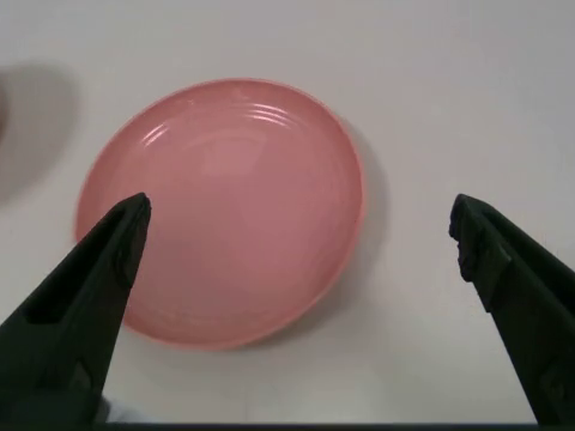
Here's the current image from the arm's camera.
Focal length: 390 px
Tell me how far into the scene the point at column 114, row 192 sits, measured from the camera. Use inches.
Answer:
9.5 inches.
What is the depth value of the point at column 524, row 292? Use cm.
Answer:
8.9 centimeters.
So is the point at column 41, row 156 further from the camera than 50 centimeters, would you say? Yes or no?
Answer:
No.
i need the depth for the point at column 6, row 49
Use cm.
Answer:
34.6 centimeters.
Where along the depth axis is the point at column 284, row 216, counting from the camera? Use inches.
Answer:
9.0 inches.
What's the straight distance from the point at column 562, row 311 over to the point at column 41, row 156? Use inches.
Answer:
12.5 inches.
